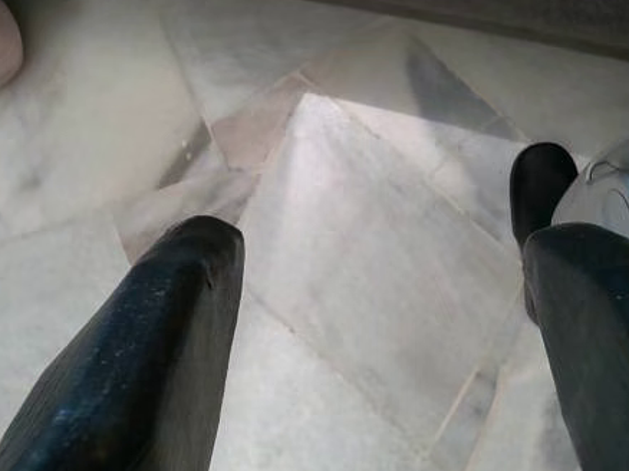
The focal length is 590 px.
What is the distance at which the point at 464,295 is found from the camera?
0.617 metres

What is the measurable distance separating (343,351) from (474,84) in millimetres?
324

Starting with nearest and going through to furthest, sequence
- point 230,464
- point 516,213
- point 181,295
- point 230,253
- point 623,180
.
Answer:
1. point 181,295
2. point 230,253
3. point 623,180
4. point 516,213
5. point 230,464

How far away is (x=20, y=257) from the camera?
0.758 m

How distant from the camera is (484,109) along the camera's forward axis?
607mm

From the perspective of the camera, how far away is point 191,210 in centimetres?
69.8

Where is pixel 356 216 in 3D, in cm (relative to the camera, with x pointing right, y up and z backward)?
(4.8, 2.2, -64.8)

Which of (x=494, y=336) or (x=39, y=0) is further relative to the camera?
(x=39, y=0)

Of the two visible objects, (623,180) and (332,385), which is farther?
(332,385)

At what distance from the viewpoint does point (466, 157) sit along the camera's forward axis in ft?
2.018

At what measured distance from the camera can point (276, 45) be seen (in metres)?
0.662

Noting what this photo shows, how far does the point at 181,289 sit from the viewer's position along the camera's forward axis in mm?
72

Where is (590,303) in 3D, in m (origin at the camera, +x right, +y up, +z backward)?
(0.036, -0.009, -0.075)

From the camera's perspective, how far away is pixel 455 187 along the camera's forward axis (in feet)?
2.033

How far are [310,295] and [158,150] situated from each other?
254 millimetres

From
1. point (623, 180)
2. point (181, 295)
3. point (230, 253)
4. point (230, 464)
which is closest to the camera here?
point (181, 295)

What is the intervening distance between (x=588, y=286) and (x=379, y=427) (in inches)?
23.40

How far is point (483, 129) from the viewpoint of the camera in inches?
23.96

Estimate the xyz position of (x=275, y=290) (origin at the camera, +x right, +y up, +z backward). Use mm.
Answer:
(-44, -63, -675)

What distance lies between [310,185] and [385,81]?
0.144 m

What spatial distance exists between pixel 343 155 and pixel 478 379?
0.923ft

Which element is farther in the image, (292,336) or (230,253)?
(292,336)

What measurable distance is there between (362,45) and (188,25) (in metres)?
0.217
